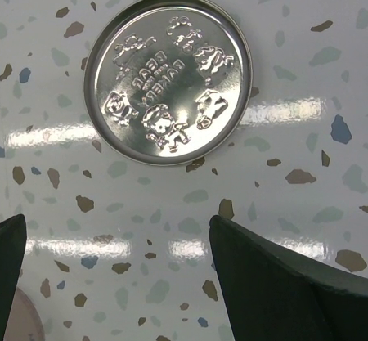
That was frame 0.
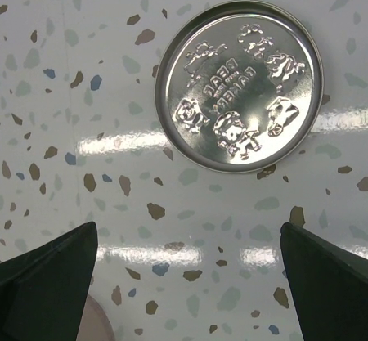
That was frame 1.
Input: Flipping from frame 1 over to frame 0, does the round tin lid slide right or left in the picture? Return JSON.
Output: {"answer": "left"}
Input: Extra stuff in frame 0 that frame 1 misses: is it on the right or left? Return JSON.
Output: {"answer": "right"}
